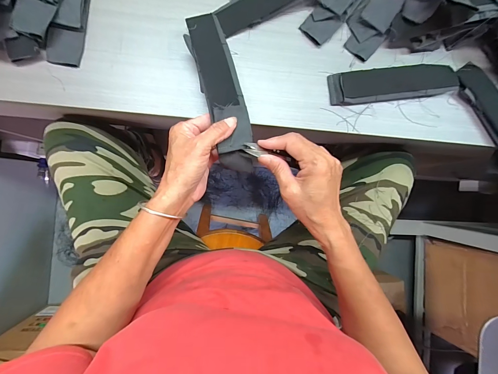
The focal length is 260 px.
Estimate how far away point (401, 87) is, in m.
0.391
